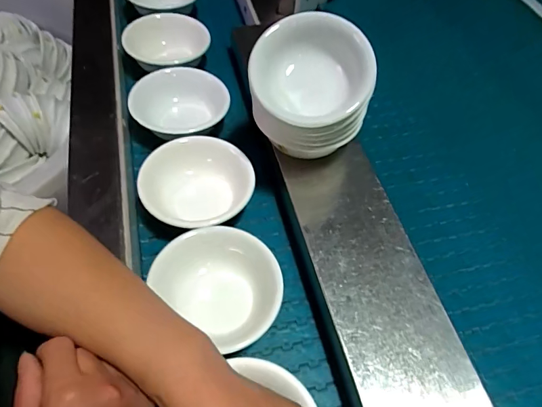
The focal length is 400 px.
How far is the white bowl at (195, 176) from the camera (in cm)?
42.0
